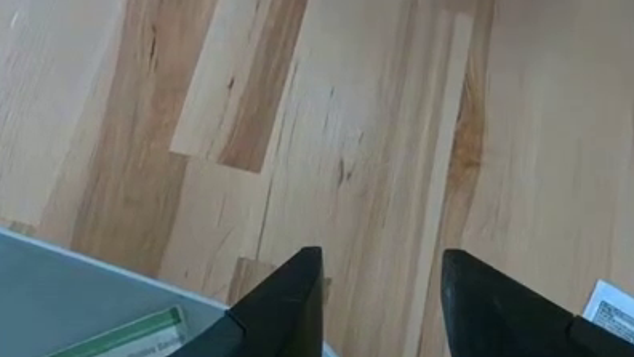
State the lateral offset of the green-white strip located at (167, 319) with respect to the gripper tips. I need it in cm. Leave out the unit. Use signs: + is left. 8.5
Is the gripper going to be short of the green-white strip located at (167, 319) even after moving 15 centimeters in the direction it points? no
